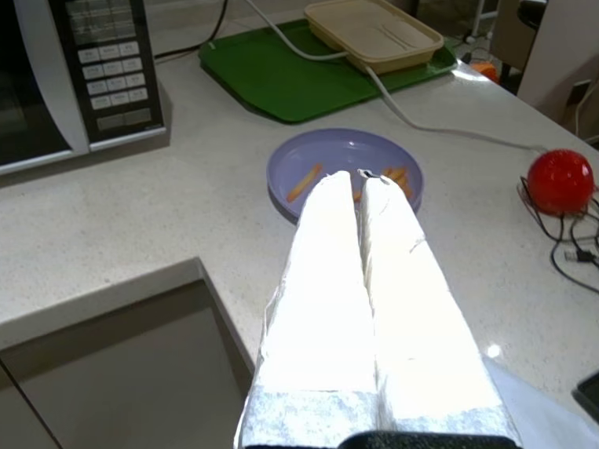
Point to the red ball. Answer: 560,180
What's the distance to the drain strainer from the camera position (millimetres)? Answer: The camera can't see the drain strainer from here.
The point at 509,303 is how far from the camera (millimetres)? Answer: Approximately 569 millimetres.
